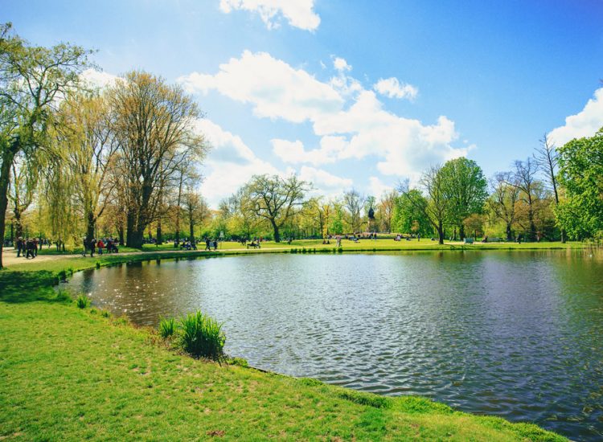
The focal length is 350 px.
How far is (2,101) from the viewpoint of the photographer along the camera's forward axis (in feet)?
66.6

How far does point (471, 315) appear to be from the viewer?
48.2ft

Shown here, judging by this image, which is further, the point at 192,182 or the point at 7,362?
the point at 192,182

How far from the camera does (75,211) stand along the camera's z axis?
22828 mm

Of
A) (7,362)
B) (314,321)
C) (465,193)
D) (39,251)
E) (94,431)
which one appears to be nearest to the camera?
(94,431)

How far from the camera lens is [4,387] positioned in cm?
651

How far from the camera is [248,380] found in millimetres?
7777

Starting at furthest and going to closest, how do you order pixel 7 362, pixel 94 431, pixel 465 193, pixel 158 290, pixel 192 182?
pixel 465 193 > pixel 192 182 > pixel 158 290 > pixel 7 362 > pixel 94 431

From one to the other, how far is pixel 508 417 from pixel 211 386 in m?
5.90

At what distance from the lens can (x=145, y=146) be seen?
45.6 m

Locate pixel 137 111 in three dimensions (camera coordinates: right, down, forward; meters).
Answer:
(-20.43, -13.70, 43.97)

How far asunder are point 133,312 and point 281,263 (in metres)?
23.6

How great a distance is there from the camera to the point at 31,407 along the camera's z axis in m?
5.86

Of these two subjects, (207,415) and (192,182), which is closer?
(207,415)

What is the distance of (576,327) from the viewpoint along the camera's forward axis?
12.5 m

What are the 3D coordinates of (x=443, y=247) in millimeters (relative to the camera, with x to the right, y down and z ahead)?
(22051, 4060, 54719)

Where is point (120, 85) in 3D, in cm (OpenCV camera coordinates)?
(-2224, -1662, 4319)

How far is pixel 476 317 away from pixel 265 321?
8.52 meters

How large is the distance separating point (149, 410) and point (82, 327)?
275 inches

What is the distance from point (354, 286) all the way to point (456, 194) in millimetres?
56922

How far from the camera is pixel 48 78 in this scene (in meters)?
21.8

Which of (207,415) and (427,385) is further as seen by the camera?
(427,385)

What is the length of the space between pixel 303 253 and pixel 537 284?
3514cm
